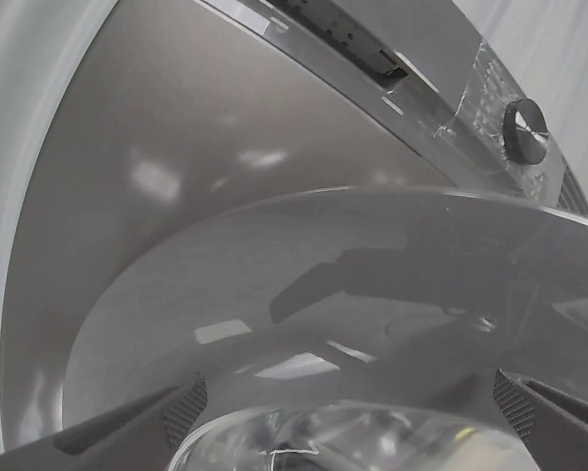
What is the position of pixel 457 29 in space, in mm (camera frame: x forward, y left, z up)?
(179, -117, 156)

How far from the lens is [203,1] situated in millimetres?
144

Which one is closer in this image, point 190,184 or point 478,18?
point 190,184

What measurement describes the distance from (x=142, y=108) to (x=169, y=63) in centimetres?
2.8

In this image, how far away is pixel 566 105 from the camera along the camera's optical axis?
33.99 inches

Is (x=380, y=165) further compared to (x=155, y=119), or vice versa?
(x=380, y=165)

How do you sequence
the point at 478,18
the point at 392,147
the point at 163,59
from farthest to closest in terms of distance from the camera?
the point at 478,18 > the point at 392,147 > the point at 163,59

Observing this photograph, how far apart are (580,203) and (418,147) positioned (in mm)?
291

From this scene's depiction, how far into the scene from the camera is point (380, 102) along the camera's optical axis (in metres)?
0.183

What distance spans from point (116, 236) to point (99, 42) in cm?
11.1

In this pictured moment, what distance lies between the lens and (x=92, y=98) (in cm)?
14.9

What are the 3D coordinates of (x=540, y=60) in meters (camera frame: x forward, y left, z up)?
(0.769, -0.860, 0.634)

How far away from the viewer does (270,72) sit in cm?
16.5

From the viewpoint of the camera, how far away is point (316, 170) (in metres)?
0.191

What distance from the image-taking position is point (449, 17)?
0.574 ft

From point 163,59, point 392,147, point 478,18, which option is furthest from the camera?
point 478,18

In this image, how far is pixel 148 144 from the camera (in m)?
0.165

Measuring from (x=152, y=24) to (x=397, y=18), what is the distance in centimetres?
14.8

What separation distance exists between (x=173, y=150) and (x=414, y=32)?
17.0 centimetres

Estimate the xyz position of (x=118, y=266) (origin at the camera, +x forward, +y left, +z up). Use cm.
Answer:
(18.1, 11.1, -2.0)

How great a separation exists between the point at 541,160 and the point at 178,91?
0.959 ft

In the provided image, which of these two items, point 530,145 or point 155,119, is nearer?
point 155,119

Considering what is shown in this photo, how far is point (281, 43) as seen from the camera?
0.526 ft
